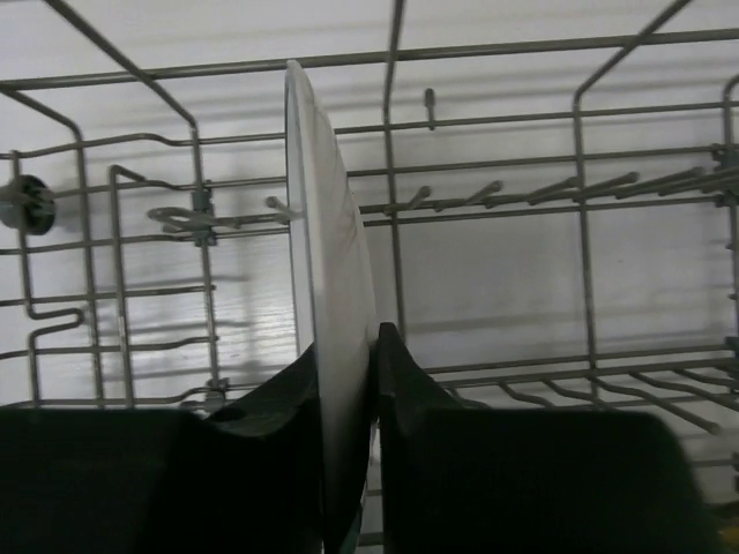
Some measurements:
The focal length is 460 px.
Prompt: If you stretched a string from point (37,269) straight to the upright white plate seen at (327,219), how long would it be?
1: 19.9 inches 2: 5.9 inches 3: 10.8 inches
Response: 3

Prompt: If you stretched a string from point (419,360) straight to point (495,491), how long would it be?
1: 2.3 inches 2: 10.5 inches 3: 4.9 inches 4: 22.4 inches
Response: 2

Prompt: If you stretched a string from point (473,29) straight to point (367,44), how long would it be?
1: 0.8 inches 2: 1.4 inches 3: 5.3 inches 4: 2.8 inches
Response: 4

